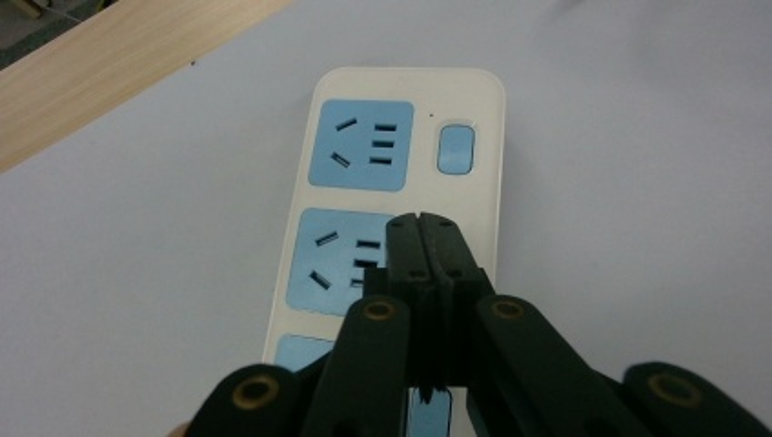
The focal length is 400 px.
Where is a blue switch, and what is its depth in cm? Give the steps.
Position in the image: (457, 135)
Opposite edges: (439, 148), (471, 150)
Size in the image = √((471 − 439)² + (150 − 148)²) = 32 px
True size ≈ 1.1 cm
Distance from the camera = focal length × true size / size in the image = 400 × 1.1 / 32 = 13.8 cm
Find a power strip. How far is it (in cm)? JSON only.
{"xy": [403, 142], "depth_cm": 13.8}
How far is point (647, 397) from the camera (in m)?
0.053
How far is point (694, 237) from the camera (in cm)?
14.3
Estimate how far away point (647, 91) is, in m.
0.160
